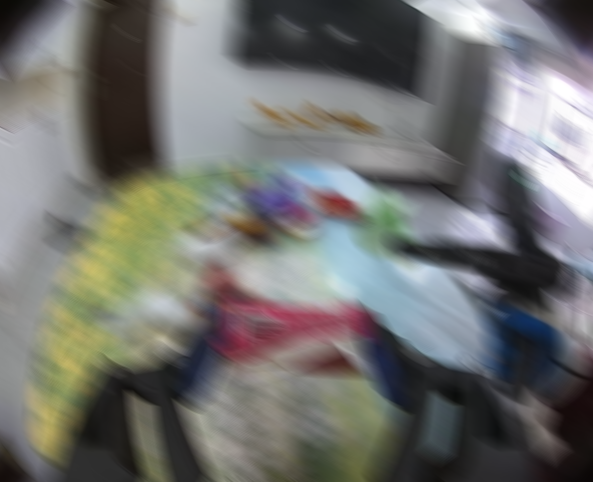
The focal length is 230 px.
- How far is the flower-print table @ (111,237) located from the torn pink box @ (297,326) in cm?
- Around 36.2cm
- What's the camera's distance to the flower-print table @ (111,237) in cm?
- Around 28.5cm
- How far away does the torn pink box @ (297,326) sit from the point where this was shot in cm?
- Around 8.9cm
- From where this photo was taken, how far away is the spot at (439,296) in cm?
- Around 25.6cm
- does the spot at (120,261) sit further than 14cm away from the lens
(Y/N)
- Y
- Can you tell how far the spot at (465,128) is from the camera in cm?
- Around 140.3cm
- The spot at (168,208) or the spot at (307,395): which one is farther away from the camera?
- The spot at (168,208)
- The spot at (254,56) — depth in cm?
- Around 99.7cm
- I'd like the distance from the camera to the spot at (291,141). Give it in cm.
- Around 124.2cm
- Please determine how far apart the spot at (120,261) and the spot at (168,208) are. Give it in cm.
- Around 14.2cm
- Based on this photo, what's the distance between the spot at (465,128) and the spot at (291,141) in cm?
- Around 165.1cm
